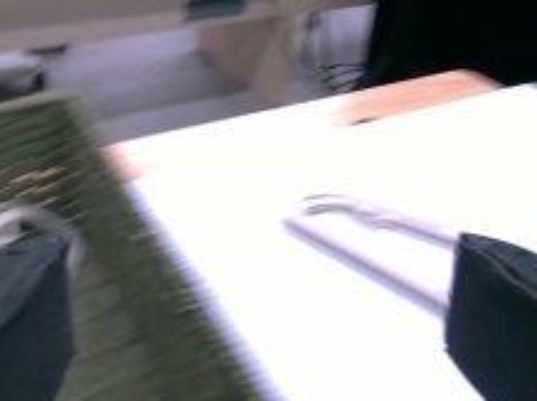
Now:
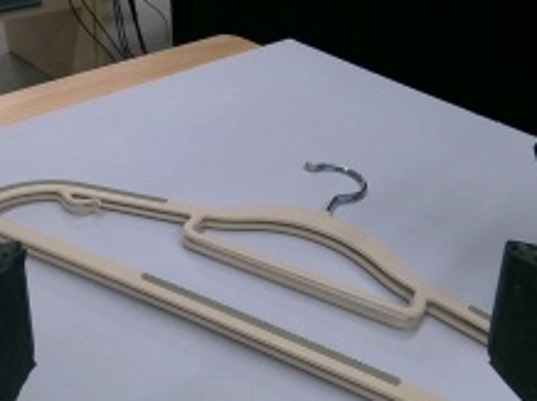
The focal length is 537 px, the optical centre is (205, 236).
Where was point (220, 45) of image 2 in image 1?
[461, 81]
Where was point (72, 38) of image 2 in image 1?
[262, 44]
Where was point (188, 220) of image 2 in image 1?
hidden
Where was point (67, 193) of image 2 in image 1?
[363, 207]
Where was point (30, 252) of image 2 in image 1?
[341, 253]
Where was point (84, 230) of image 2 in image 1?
[378, 241]
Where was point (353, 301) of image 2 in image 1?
out of view
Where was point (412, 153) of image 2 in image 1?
out of view
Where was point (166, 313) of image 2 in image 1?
hidden
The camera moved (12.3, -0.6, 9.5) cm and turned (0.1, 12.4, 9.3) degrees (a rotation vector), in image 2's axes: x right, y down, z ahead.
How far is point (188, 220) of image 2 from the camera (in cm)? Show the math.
In image 1: hidden, so can't triangulate
Depth by eye ≈ 35.9 cm
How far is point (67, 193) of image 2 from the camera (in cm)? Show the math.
In image 1: (363, 207)
Lens distortion: small
Corrected for the turn = (363, 207) rotated by (-0.1, -12.4, -9.3) degrees = (237, 194)
Shift in x = 237 - 67 = 170 px
Pixels from centre = 237 - 205 = 32 px
Depth = (focal length * move right - pixels from centre * move ahead) / shift = (537 * 12.3 - 32 * 9.5) / 170 = (6605.1 - 304) / 170 = 6301.1 / 170 = 37.1 cm
